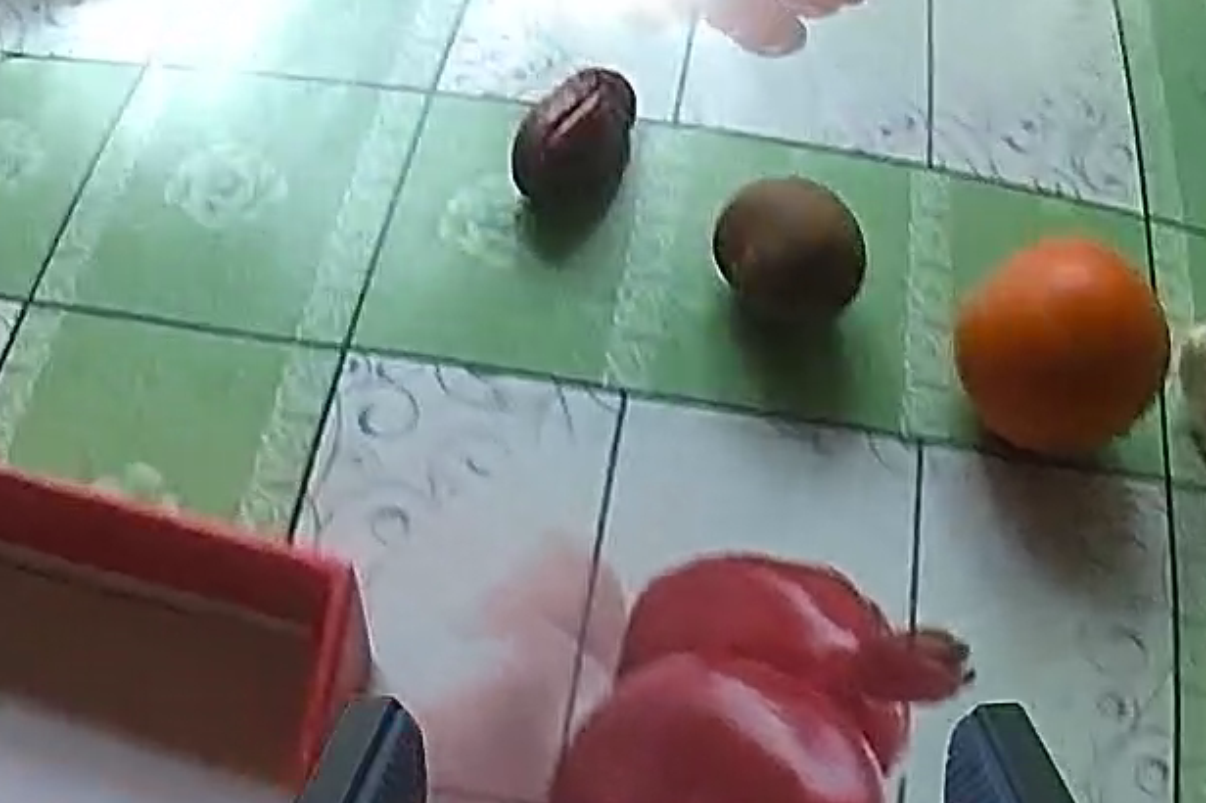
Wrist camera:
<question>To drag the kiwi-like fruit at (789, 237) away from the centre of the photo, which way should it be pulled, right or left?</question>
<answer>right</answer>
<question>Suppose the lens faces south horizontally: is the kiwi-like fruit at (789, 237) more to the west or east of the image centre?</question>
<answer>west</answer>
